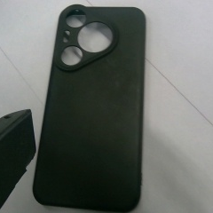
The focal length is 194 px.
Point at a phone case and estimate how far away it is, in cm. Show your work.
Pixel: (97, 110)
Opposite edges: (47, 102), (143, 111)
Size in pixels = √((143 − 47)² + (111 − 102)²) = 96 px
True size ≈ 7.6 cm
Distance from the camera = focal length × true size / size in pixels = 194 × 7.6 / 96 = 15.4 cm
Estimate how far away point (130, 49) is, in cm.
16.0
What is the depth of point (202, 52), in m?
0.164
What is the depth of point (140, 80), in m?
0.153
